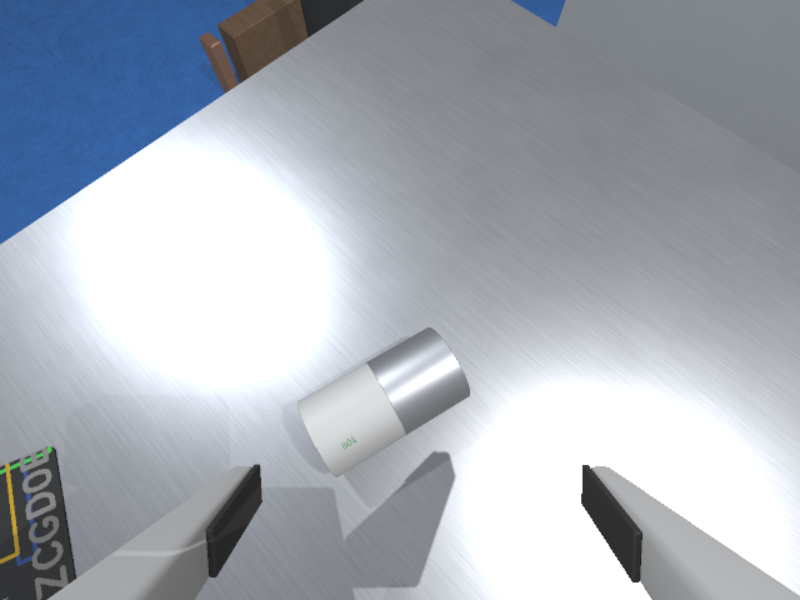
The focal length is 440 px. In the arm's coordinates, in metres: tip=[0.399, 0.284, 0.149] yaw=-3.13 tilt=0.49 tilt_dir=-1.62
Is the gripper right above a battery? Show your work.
Battery: at (383, 400)
Spot straight below the gripper: (413, 479)
Gap right in the image ≈ -0.012 m
Gap up in the image ≈ 0.027 m
Image right, in the arm's axes = (cos(yaw), sin(yaw)) = (cos(-3.13), sin(-3.13)) = (-1.000, -0.012)
Image up, in the arm's axes = (-sin(yaw), cos(yaw)) = (0.012, -1.000)
Move = gap right × image right + gap up × image up = -0.012 × (-1.000, -0.012) + 0.027 × (0.012, -1.000) = (0.012, -0.027) m
Target = tip + move = (0.399, 0.284) + (0.012, -0.027) = (0.411, 0.257) m
Distance to move = √(0.012² + (-0.027)²) = 0.030 m
Lined up (within 0.02 m)? 0.030 ≥ 0.02, so no
